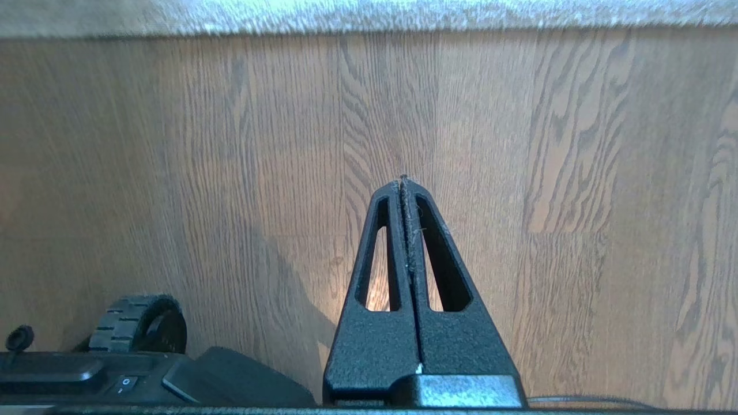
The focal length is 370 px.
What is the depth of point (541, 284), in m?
0.533
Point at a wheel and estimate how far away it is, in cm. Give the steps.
Pixel: (142, 326)
Edge pixels: (99, 323), (185, 324)
Size in pixels = sqrt((185 - 99)**2 + (324 - 323)**2) = 86 px
True size ~ 10.9 cm
Depth = focal length * true size / size in pixels = 370 * 10.9 / 86 = 46.9 cm
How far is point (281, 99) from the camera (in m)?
0.489
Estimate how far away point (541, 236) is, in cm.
51.7
